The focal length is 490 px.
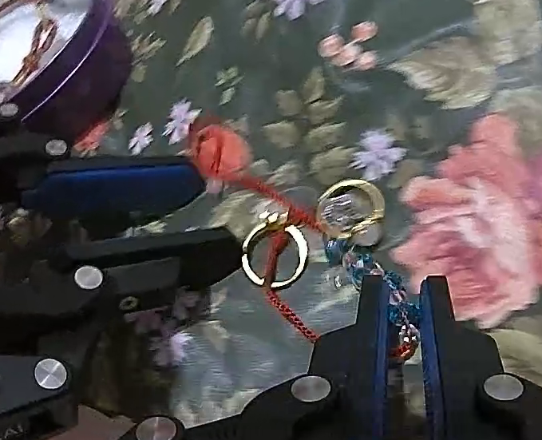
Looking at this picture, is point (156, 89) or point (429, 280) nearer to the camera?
point (429, 280)

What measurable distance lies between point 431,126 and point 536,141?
0.101ft

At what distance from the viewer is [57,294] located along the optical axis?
0.105 m

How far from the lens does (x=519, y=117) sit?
12.2 centimetres

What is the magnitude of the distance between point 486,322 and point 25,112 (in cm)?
16.9

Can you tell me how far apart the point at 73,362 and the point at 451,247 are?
0.328 ft

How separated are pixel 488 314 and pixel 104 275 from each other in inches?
3.72

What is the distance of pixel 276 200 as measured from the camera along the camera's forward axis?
155mm

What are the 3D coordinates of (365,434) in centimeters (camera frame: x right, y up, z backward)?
(1.3, -3.5, -7.4)

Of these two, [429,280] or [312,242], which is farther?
[312,242]

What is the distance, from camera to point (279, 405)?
0.079m

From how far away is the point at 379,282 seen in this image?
11.3 centimetres

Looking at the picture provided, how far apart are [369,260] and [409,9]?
79mm

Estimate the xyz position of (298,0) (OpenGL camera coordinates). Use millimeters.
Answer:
(7, 74, -155)

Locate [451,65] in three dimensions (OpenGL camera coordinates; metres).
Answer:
(0.052, 0.045, -0.132)

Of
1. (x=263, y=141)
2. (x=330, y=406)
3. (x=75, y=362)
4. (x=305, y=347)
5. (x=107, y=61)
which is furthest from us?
(x=107, y=61)

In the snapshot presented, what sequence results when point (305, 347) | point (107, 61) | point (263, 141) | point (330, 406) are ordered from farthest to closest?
point (107, 61)
point (263, 141)
point (305, 347)
point (330, 406)

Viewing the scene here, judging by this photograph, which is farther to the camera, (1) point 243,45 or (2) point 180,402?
(1) point 243,45

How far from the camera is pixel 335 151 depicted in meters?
0.148

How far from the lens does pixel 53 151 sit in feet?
0.459

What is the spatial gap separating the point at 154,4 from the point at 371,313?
0.555 feet

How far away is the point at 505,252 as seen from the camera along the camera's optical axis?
4.68 inches

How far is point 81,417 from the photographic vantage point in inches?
5.44
